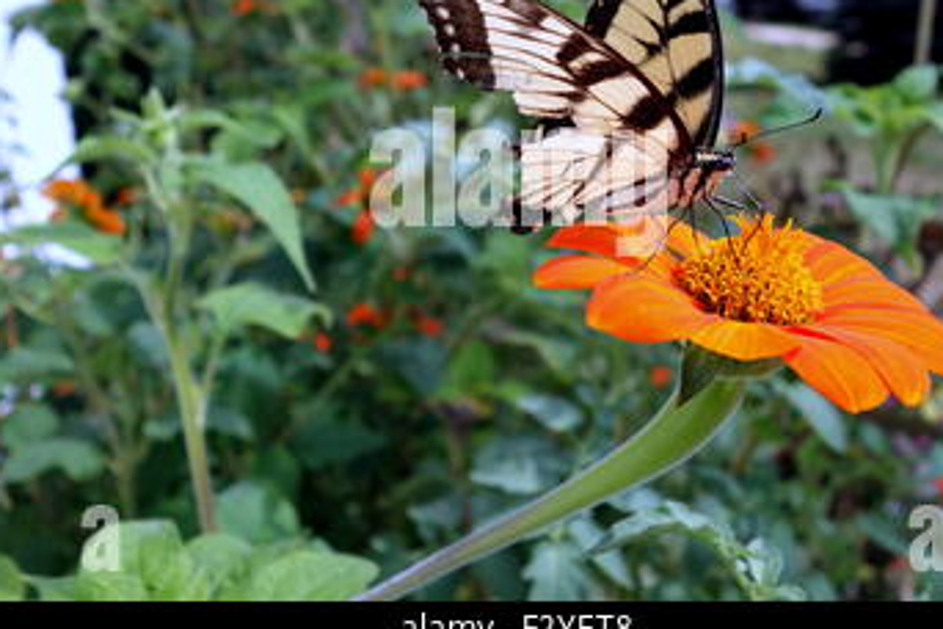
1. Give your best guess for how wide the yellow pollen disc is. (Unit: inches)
Roughly 0.9 in.
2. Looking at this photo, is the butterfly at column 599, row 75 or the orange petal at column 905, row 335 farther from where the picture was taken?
The butterfly.
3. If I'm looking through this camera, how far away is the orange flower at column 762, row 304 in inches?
Roughly 10.2 in.
